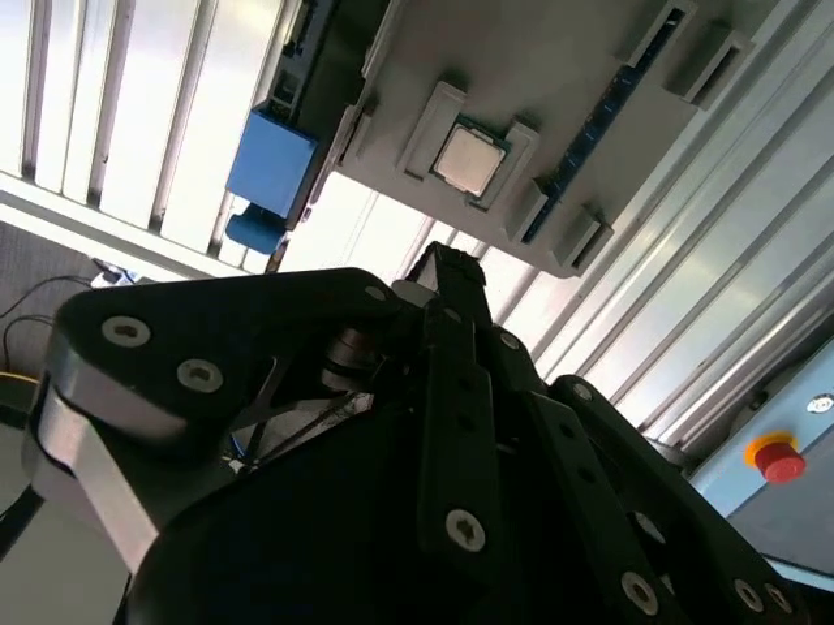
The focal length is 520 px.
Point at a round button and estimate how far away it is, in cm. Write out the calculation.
Position in the image: (779, 462)
Edge pixels: (764, 447), (793, 479)
Size in pixels = sqrt((793 - 764)^2 + (479 - 447)^2) = 43 px
Physical size ≈ 2.9 cm
Depth = focal length * physical size / size in pixels = 520 * 2.9 / 43 = 35.1 cm
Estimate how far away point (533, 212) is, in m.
0.297
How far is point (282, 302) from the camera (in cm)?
9.5
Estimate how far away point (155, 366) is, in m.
0.071
